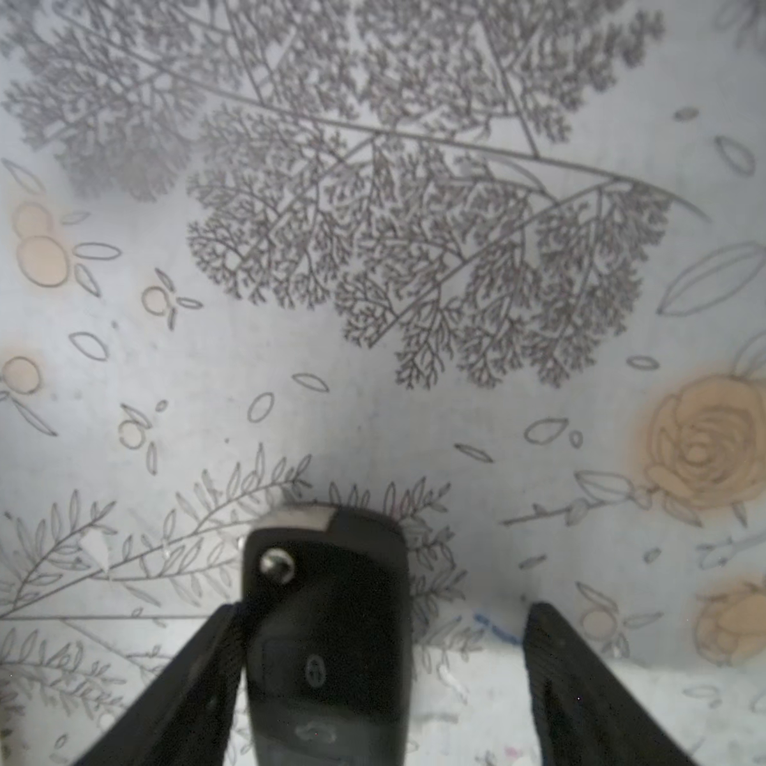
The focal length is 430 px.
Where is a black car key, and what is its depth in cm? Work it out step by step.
Location: (323, 572)
Endpoints: (247, 637), (410, 633)
Apparent size = √((410 - 247)² + (637 - 633)²) = 163 px
Actual size ≈ 3.4 cm
Distance from the camera = focal length × actual size / apparent size = 430 × 3.4 / 163 = 9.0 cm
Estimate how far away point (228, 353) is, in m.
0.090
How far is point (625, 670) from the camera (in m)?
0.097
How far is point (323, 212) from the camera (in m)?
0.084
